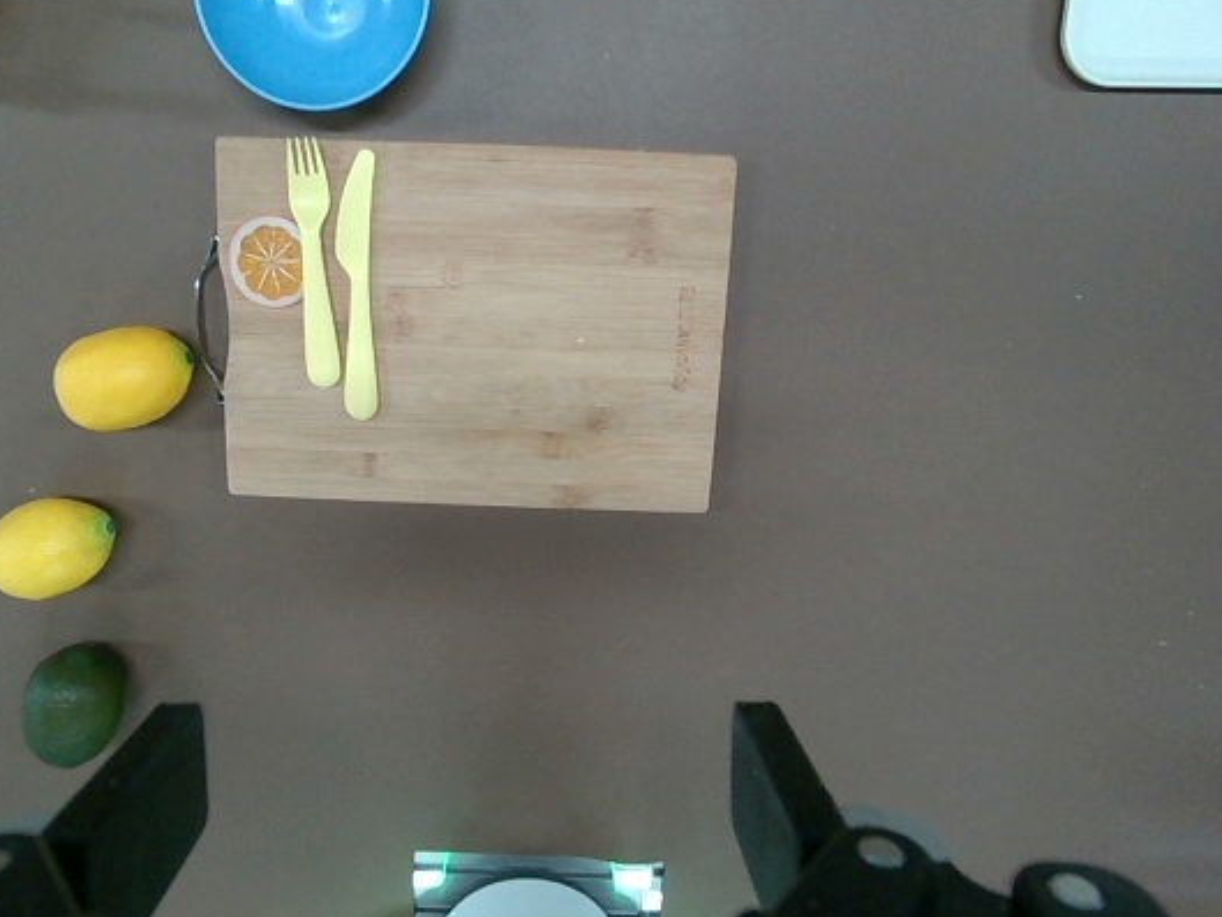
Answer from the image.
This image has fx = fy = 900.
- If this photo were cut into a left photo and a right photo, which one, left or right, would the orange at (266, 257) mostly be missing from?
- Right.
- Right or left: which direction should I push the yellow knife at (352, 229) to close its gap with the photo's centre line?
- Right.
